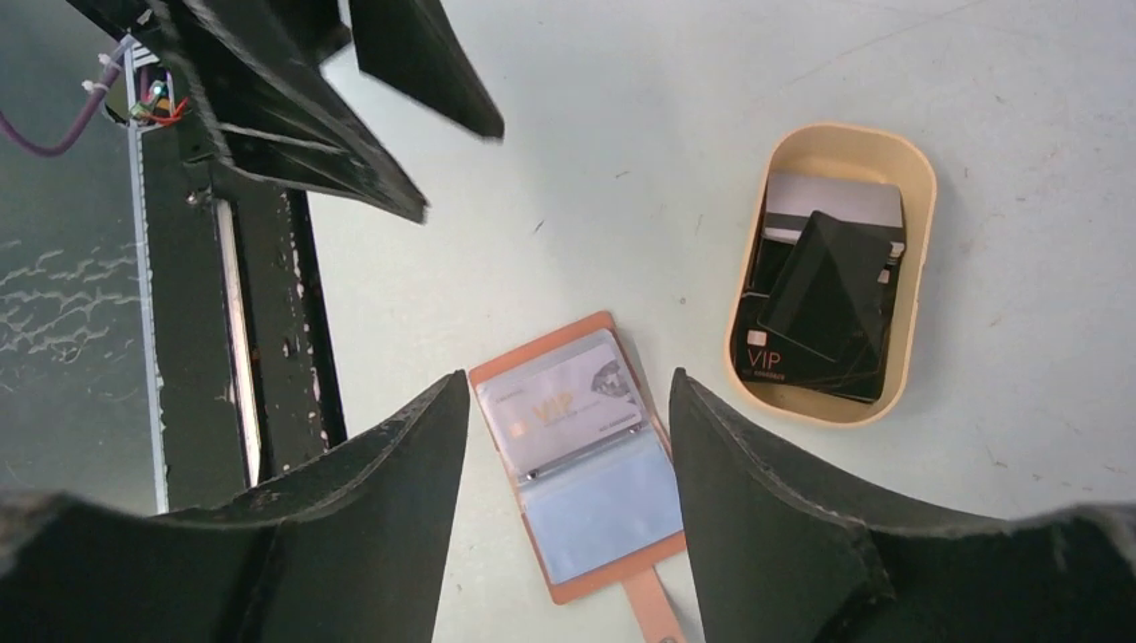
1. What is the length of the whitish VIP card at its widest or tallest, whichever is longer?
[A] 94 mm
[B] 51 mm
[A] 94 mm
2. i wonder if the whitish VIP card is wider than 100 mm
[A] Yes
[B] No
[B] No
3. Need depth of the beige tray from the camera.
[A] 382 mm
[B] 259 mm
[A] 382 mm
